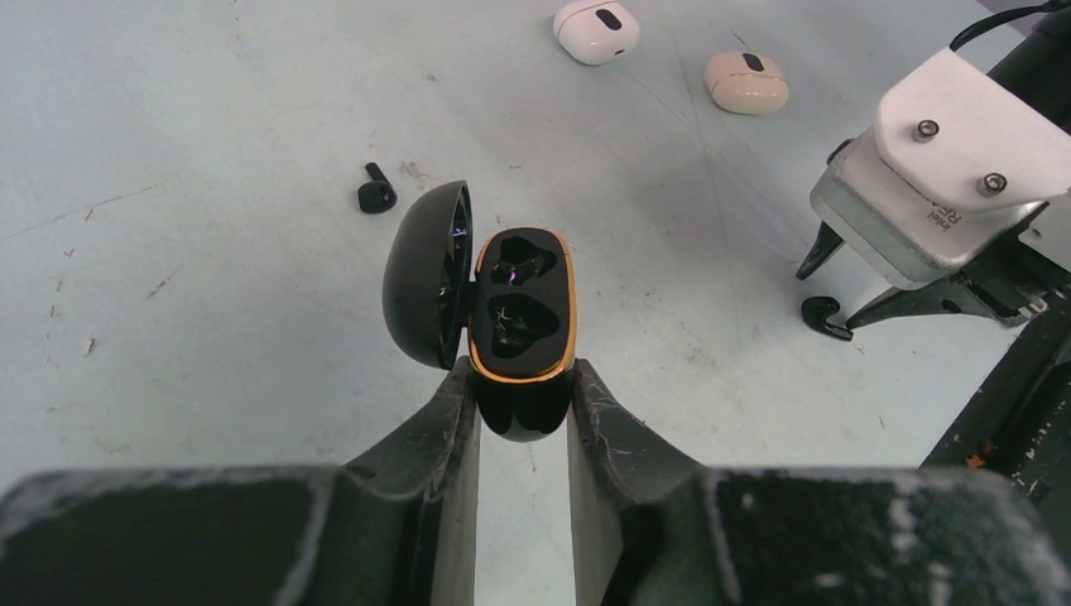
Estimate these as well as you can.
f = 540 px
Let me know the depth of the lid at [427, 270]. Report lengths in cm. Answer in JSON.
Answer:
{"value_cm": 10.4}
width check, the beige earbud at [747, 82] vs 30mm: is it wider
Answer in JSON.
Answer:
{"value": true}
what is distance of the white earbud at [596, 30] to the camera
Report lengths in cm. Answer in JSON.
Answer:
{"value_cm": 33.2}
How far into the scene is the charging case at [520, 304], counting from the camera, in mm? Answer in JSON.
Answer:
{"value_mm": 118}
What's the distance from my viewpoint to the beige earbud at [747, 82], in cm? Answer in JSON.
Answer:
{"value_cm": 34.2}
